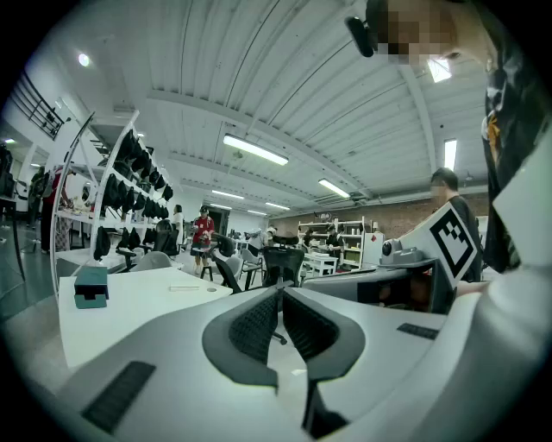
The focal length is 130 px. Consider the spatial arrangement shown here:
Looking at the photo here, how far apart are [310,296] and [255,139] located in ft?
9.09

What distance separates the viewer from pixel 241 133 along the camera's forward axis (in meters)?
2.12

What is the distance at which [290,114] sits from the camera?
1.64m

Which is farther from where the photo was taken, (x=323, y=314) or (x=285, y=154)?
(x=285, y=154)

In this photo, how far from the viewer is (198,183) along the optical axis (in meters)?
4.39

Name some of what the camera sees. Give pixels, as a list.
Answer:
- teal case (90, 287)

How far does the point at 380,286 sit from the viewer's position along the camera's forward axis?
0.10 m

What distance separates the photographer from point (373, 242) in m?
3.17

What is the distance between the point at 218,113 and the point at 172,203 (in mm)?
4156

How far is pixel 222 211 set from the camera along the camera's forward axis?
15.446ft

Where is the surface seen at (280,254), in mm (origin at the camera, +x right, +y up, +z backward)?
(26, -400, -1632)

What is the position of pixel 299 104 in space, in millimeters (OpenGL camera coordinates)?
(292, 1648, -1442)

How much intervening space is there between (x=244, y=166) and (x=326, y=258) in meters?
3.17

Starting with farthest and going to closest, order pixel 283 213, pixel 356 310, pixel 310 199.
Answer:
pixel 283 213
pixel 310 199
pixel 356 310

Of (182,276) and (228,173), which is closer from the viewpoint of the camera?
(182,276)

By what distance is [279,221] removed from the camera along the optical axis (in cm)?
536.5

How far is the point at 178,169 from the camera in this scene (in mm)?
3525

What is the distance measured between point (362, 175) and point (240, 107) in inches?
123.35
